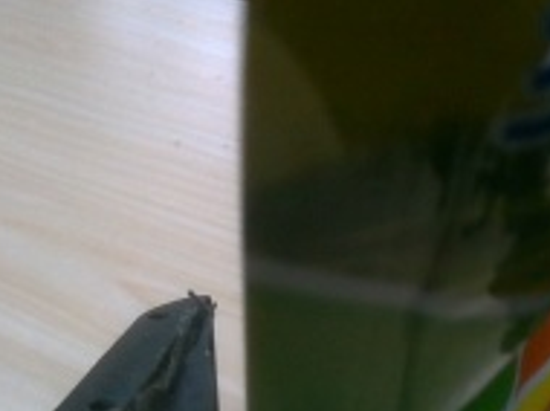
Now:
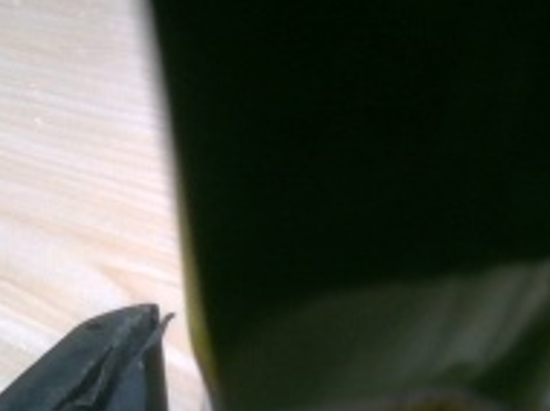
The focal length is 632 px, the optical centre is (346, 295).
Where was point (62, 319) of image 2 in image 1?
[94, 335]
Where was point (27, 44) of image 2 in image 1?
[3, 32]
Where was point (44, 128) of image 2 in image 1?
[39, 132]
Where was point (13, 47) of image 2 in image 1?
out of view
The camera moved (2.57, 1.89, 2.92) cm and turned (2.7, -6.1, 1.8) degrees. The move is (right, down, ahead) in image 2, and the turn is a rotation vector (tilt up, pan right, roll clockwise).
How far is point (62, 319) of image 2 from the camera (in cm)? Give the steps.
Match in image 1: (94, 335)
Lens distortion: small
Corrected for the turn = (94, 335) rotated by (-2.7, 6.1, -1.8) degrees = (170, 370)
Parallax in x = 170 − 62 = 108 px
Pixels from centre = 170 − 346 = -176 px
Depth = (focal length × move right − pixels from centre × move ahead) ÷ parallax = (632 × 2.57 − (-176) × 2.92) ÷ 108 = (1624.24 − (-513.92)) ÷ 108 = 2138.16 ÷ 108 = 19.8 cm
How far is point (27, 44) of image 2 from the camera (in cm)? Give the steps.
Match in image 1: (3, 32)
Lens distortion: small
Corrected for the turn = (3, 32) rotated by (-2.7, 6.1, -1.8) degrees = (84, 87)
Parallax in x = 84 − 27 = 57 px
Pixels from centre = 84 − 346 = -262 px
Depth = (focal length × move right − pixels from centre × move ahead) ÷ parallax = (632 × 2.57 − (-262) × 2.92) ÷ 57 = (1624.24 − (-765.04)) ÷ 57 = 2389.28 ÷ 57 = 41.9 cm
